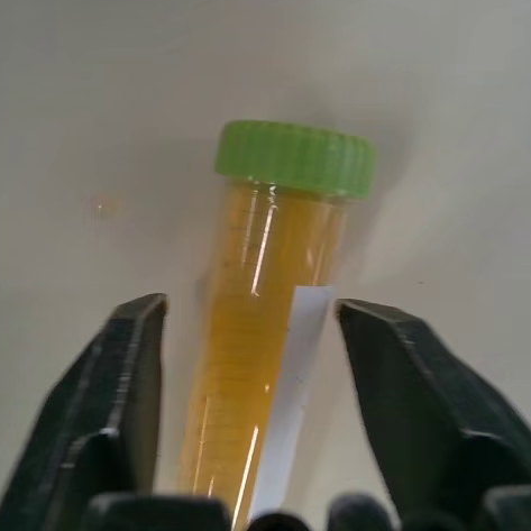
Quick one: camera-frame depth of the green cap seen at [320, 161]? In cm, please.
I'd estimate 8.8 cm.
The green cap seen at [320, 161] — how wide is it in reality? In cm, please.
The green cap seen at [320, 161]: about 1.2 cm.
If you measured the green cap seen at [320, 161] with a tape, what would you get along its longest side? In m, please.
0.033 m.
